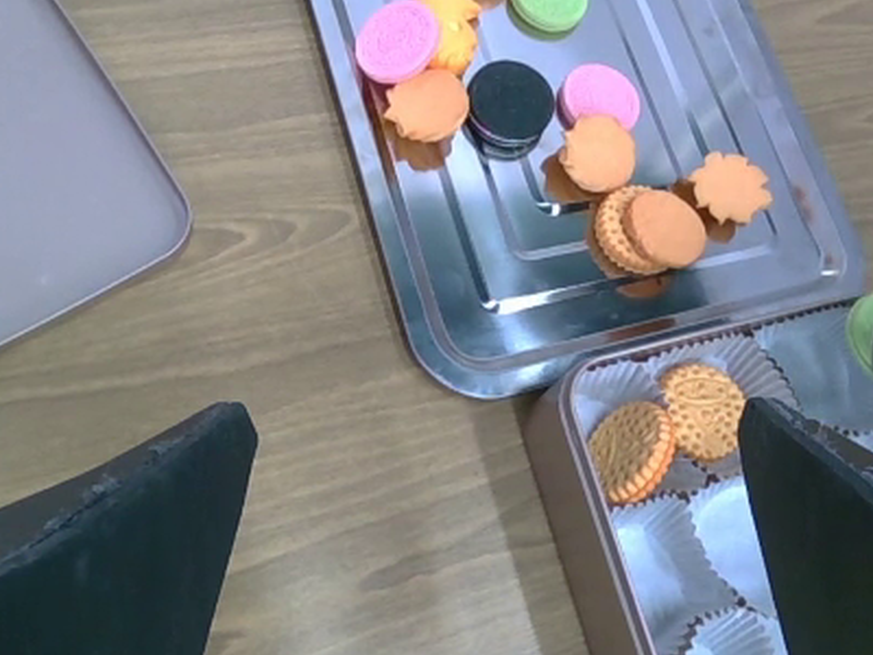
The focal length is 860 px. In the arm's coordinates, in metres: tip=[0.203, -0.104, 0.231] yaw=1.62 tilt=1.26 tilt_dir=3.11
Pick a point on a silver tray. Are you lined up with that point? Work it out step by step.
Silver tray: at (507, 302)
Where the gripper would land if lowered vertically: (362, 557)
Error right in the picture ~ 0.063 m
Error up in the picture ~ 0.120 m
Picture right, in the arm's axes = (cos(yaw), sin(yaw)) = (cos(1.62), sin(1.62)) = (-0.049, 0.999)
Picture up, in the arm's axes = (-sin(yaw), cos(yaw)) = (-0.999, -0.049)
Move = error right * picture right + error up * picture up = 0.063 * (-0.049, 0.999) + 0.120 * (-0.999, -0.049) = (-0.123, 0.057) m
New position = tip + move = (0.203, -0.104) + (-0.123, 0.057) = (0.080, -0.047) m
Distance to move = sqrt((-0.123)**2 + 0.057**2) = 0.136 m
Lined up (within 0.02 m)? 0.136 >= 0.02, so no
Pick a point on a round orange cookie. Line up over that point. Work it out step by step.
Round orange cookie: at (634, 444)
Where the gripper would land if lowered vertically: (362, 557)
Error right in the picture ~ 0.110 m
Error up in the picture ~ 0.046 m
Picture right, in the arm's axes = (cos(yaw), sin(yaw)) = (cos(1.62), sin(1.62)) = (-0.049, 0.999)
Picture up, in the arm's axes = (-sin(yaw), cos(yaw)) = (-0.999, -0.049)
Move = error right * picture right + error up * picture up = 0.110 * (-0.049, 0.999) + 0.046 * (-0.999, -0.049) = (-0.051, 0.108) m
New position = tip + move = (0.203, -0.104) + (-0.051, 0.108) = (0.152, 0.004) m
Distance to move = sqrt((-0.051)**2 + 0.108**2) = 0.119 m
Lined up before the move (within 0.02 m)? 0.119 >= 0.02, so no
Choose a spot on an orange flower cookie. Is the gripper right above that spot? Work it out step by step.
Orange flower cookie: at (431, 105)
Where the gripper would land if lowered vertically: (362, 557)
Error right in the picture ~ 0.021 m
Error up in the picture ~ 0.213 m
Picture right, in the arm's axes = (cos(yaw), sin(yaw)) = (cos(1.62), sin(1.62)) = (-0.049, 0.999)
Picture up, in the arm's axes = (-sin(yaw), cos(yaw)) = (-0.999, -0.049)
Move = error right * picture right + error up * picture up = 0.021 * (-0.049, 0.999) + 0.213 * (-0.999, -0.049) = (-0.214, 0.011) m
New position = tip + move = (0.203, -0.104) + (-0.214, 0.011) = (-0.011, -0.093) m
Distance to move = sqrt((-0.214)**2 + 0.011**2) = 0.214 m
Lined up (within 0.02 m)? 0.214 >= 0.02, so no
